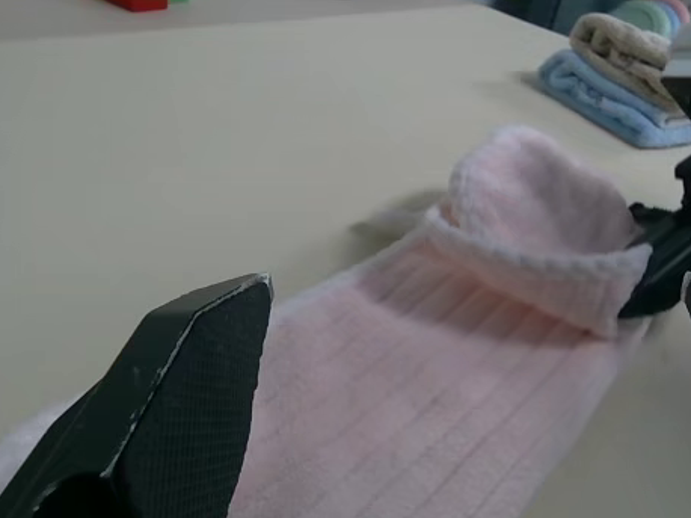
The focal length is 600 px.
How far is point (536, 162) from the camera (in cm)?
31.0
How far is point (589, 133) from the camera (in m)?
0.539
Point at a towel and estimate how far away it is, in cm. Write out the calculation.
Pixel: (432, 379)
Opposite edges: (288, 305), (536, 485)
Apparent size = sqrt((536 - 288)^2 + (485 - 305)^2) = 306 px
Real size ≈ 11.4 cm
Distance from the camera = focal length * real size / apparent size = 600 * 11.4 / 306 = 22.4 cm
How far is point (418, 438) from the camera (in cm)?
19.7
